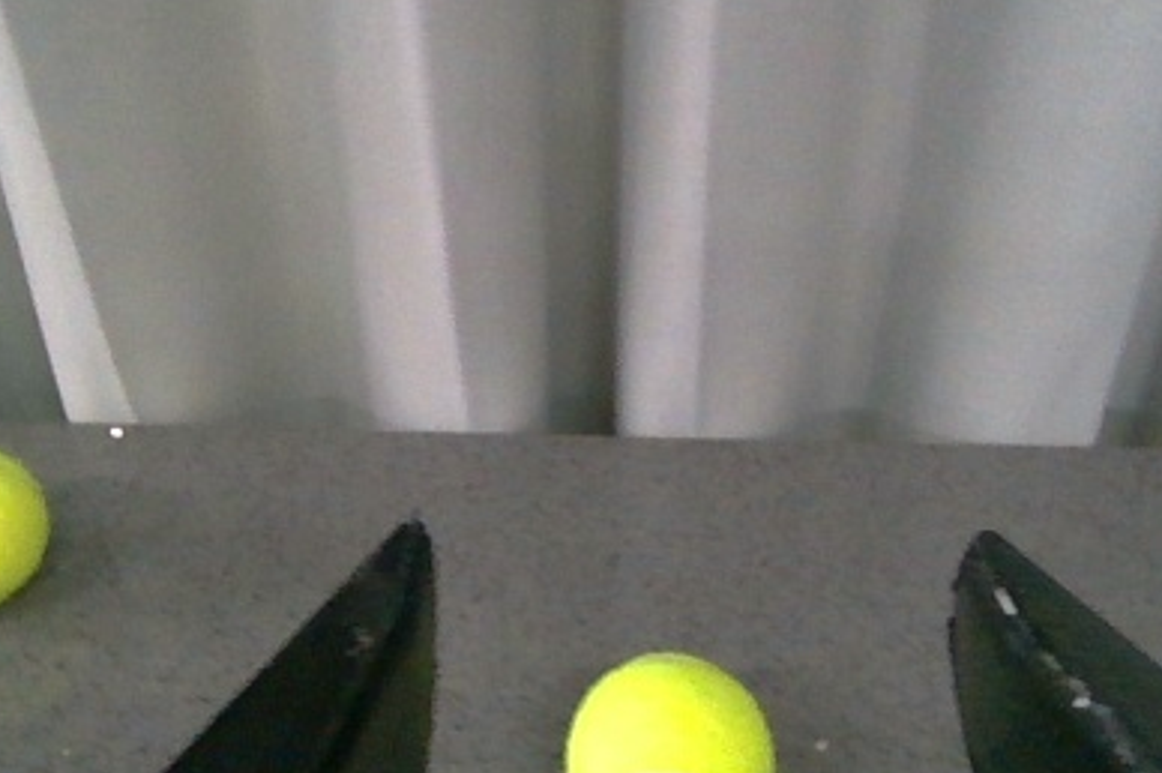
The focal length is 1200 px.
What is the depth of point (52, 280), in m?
0.54
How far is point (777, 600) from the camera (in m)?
0.50
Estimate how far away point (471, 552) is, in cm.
52.2
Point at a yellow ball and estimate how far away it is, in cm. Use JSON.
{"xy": [666, 762], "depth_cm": 36.0}
